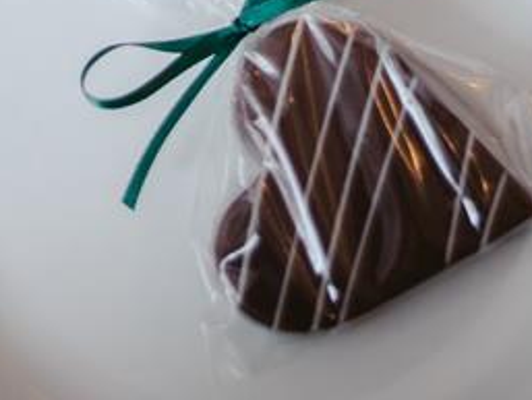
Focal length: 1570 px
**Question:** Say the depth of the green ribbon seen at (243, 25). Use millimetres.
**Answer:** I'd estimate 386 mm.

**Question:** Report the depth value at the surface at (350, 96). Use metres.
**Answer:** Maybe 0.372 m.

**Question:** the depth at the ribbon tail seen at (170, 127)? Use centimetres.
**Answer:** I'd say 38.5 cm.

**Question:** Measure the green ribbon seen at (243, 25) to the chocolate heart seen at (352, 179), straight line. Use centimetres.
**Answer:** 4.8 cm

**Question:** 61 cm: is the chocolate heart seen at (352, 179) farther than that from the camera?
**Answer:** No

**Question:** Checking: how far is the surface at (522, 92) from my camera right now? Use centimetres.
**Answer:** Estimated at 38.0 cm.

